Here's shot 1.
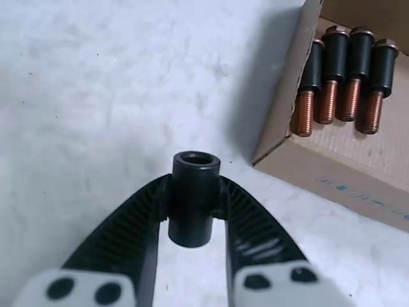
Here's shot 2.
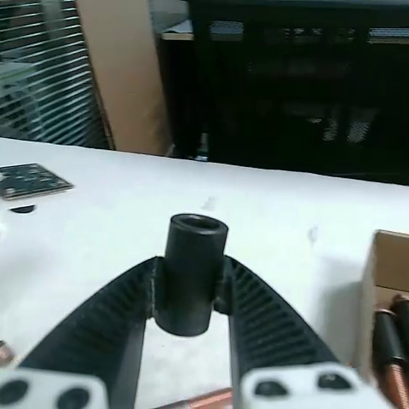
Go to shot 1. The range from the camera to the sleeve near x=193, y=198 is 118 mm.
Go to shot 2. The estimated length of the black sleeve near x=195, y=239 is 41 mm.
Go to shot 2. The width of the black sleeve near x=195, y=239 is 23 mm.
